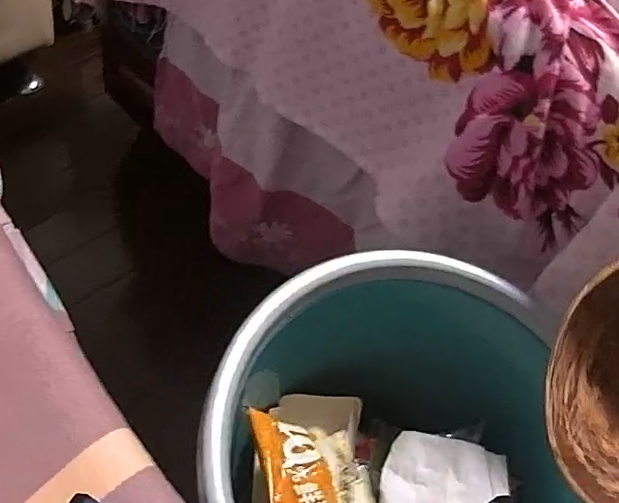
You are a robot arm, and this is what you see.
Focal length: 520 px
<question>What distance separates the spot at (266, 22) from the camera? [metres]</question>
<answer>0.399 m.</answer>
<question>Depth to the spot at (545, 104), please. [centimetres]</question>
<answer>27.1 cm.</answer>
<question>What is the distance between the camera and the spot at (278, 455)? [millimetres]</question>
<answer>233 mm.</answer>
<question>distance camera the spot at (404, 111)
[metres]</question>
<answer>0.353 m.</answer>
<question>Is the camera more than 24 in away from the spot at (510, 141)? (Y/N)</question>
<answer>N.</answer>
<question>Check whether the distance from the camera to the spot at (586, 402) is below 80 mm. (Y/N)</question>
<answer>N.</answer>
